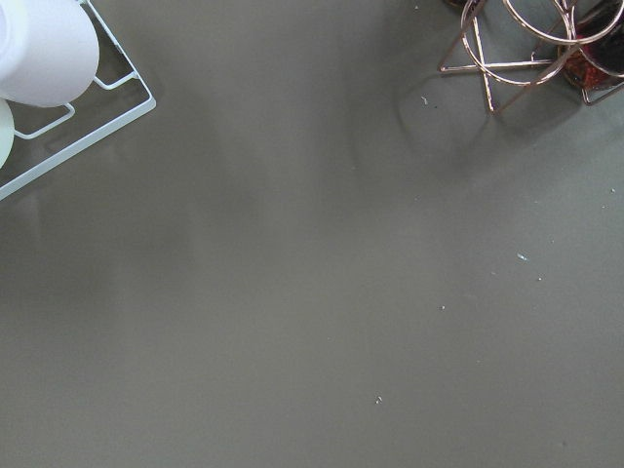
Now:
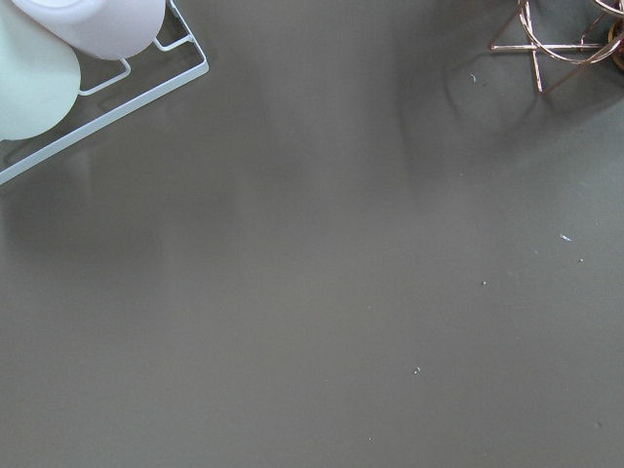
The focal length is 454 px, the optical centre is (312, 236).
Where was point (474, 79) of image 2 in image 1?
[425, 102]
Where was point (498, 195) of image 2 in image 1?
[454, 218]
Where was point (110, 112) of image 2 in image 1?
[56, 155]
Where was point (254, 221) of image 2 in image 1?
[209, 257]
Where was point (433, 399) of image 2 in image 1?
[396, 428]
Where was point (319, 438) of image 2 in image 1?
out of view
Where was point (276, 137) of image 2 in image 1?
[227, 171]
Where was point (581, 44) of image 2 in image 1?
[532, 61]
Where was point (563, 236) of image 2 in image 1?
[520, 255]
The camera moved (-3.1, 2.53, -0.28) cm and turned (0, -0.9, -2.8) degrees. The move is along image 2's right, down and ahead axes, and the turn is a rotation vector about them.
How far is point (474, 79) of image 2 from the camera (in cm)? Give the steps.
In image 1: (425, 102)
Lens distortion: small
With the camera's turn undone = (425, 102) rotated by (0, 0.9, 2.8) degrees = (439, 107)
Shift in x = 439 - 474 = -35 px
Pixels from centre = 439 - 312 = 127 px
Depth = (focal length * move right - pixels from centre * move ahead) / shift = (454 * (-3.1) - 127 * (-0.28)) / (-35) = (-1407.4 - (-35.56)) / (-35) = -1371.84 / (-35) = 39.2 cm
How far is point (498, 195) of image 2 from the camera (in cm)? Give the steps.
In image 1: (454, 218)
Lens distortion: small
With the camera's turn undone = (454, 218) rotated by (0, 0.9, 2.8) degrees = (463, 225)
Shift in x = 463 - 498 = -35 px
Pixels from centre = 463 - 312 = 151 px
Depth = (focal length * move right - pixels from centre * move ahead) / shift = (454 * (-3.1) - 151 * (-0.28)) / (-35) = (-1407.4 - (-42.28)) / (-35) = -1365.12 / (-35) = 39.0 cm
